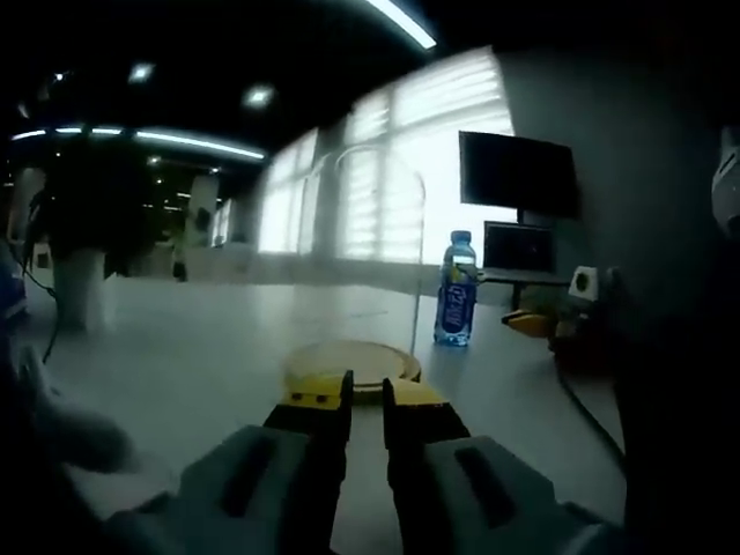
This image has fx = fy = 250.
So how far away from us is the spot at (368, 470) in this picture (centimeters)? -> The spot at (368, 470) sits about 12.4 cm away.
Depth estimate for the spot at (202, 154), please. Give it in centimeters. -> Maybe 310.4 cm.
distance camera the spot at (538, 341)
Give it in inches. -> I'd estimate 16.6 in.
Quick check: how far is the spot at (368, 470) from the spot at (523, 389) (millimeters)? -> Estimated: 216 mm.
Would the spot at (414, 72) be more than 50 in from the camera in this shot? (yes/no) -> Yes
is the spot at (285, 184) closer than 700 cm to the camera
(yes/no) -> Yes
